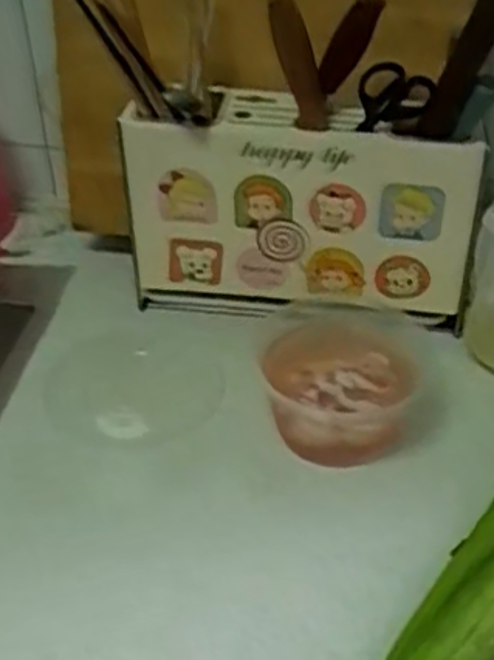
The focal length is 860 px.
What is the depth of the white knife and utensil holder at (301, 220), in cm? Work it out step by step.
Edges: (124, 194), (477, 213)
Actual size ≈ 37.0 cm
Size in the image = √((477 − 124)² + (213 − 194)²) = 354 px
Depth = focal length × actual size ÷ size in the image = 860 × 37.0 ÷ 354 = 89.9 cm
